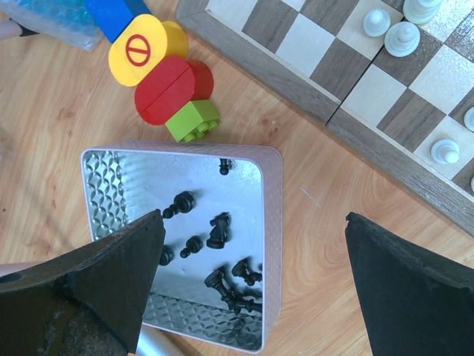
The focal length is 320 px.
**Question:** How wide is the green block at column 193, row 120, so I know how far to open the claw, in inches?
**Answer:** The green block at column 193, row 120: about 1.1 inches.

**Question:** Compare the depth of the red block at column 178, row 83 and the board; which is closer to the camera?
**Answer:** The board.

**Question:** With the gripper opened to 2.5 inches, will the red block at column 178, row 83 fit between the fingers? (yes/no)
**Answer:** yes

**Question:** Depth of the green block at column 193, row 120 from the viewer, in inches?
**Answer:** Depth: 10.0 inches.

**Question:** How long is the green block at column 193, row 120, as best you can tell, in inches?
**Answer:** 1.7 inches, roughly.

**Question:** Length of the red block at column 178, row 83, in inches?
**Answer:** I'd put the red block at column 178, row 83 at 2.6 inches.

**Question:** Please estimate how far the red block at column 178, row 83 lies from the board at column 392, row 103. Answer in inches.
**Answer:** roughly 6.2 inches

